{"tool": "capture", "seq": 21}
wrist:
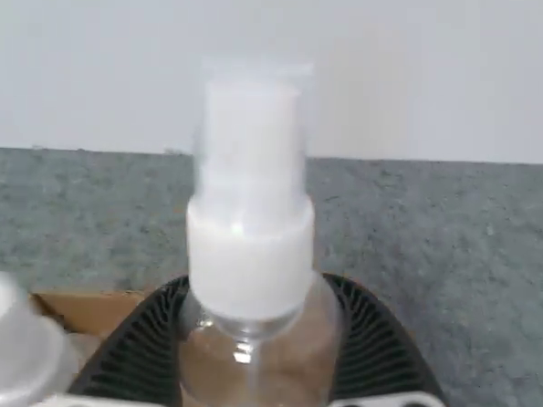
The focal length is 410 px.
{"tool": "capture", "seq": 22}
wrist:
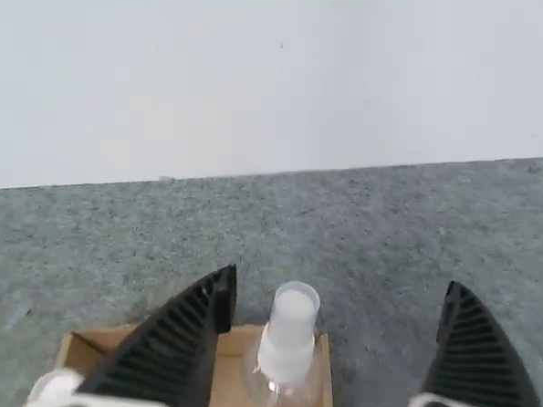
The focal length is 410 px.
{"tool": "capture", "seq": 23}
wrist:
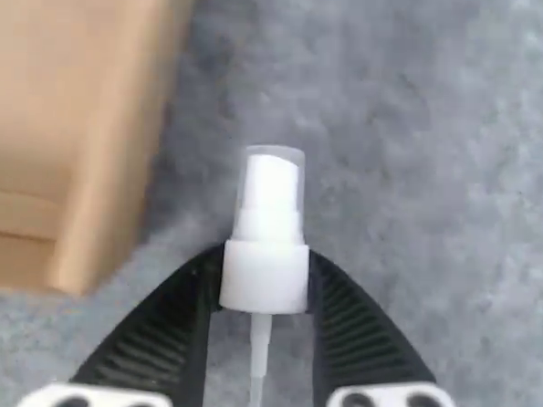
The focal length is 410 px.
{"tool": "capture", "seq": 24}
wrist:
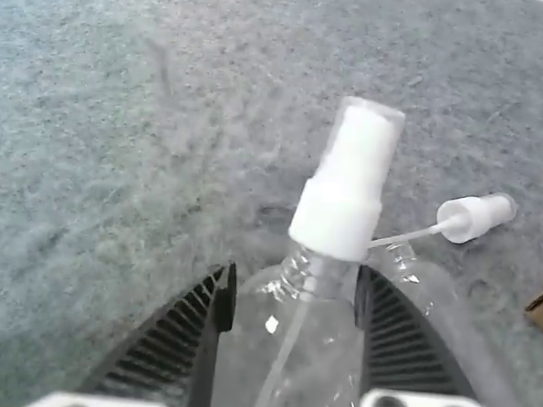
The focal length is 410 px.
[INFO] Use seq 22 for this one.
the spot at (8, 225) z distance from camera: 46.4 cm
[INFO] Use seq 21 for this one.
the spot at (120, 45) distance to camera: 31.9 cm
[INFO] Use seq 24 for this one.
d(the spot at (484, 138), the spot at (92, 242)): 26.2 cm
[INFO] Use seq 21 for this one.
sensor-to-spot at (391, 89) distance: 34.8 cm
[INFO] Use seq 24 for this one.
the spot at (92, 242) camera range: 23.5 cm
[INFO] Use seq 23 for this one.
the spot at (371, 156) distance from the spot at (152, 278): 8.9 cm
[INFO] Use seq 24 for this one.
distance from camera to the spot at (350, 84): 30.7 cm
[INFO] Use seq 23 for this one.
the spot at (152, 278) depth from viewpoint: 14.2 cm
